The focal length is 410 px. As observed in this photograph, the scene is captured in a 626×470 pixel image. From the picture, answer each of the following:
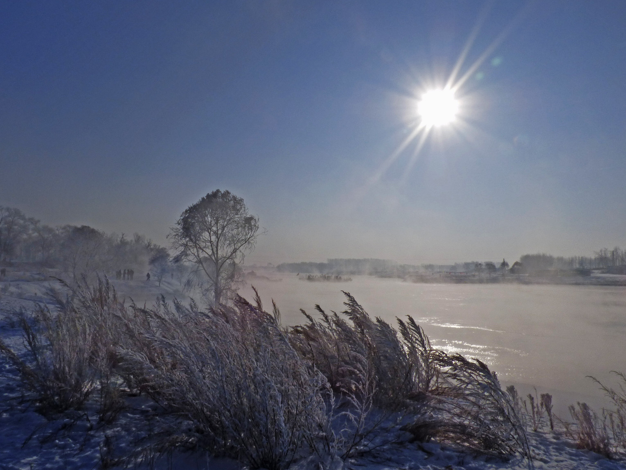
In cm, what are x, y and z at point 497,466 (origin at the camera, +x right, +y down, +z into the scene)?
(123, 156, 294)

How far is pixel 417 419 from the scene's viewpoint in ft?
10.9

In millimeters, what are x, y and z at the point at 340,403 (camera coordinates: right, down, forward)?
(237, 1532, 3841)

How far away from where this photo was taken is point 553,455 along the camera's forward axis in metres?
3.34

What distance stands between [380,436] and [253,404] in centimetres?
118

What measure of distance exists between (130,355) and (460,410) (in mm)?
2659

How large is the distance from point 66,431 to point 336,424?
6.58 ft

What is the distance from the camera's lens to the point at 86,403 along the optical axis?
3407mm

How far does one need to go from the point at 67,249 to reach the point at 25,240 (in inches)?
1362

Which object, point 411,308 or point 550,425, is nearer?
point 550,425

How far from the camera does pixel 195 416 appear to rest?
109 inches

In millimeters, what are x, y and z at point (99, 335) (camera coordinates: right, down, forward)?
(-2275, 1072, 4288)

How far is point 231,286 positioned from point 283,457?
15.5 m

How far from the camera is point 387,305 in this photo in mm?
21843

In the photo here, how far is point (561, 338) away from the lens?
14.3 metres

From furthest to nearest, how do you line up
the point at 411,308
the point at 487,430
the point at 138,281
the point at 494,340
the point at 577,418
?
the point at 138,281, the point at 411,308, the point at 494,340, the point at 577,418, the point at 487,430

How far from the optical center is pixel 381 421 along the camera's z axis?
3.13 meters

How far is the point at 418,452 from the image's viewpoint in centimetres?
303

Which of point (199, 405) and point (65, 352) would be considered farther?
point (65, 352)

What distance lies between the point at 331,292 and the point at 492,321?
1545 centimetres

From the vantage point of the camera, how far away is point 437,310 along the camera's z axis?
67.3ft

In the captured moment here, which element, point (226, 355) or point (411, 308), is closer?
point (226, 355)

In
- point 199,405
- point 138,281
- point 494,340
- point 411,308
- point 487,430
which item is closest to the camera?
point 199,405
